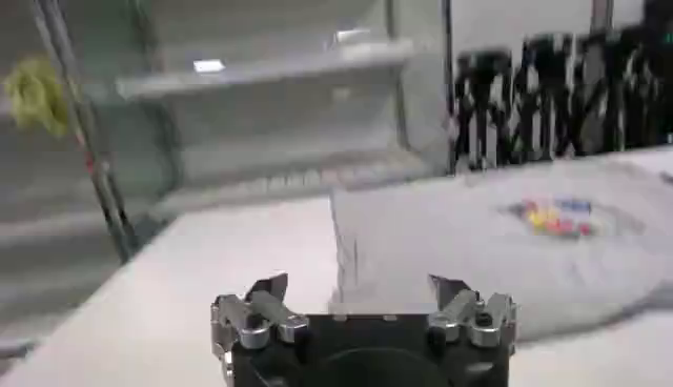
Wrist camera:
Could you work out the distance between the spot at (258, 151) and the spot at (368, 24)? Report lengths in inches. ~26.4in
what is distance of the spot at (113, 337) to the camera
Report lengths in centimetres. ~38.3cm
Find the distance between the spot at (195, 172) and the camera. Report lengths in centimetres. ~139.7cm
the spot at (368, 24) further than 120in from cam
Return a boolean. false
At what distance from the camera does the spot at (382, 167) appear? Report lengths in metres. ~1.168m
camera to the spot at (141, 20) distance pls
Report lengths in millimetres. ~1242mm
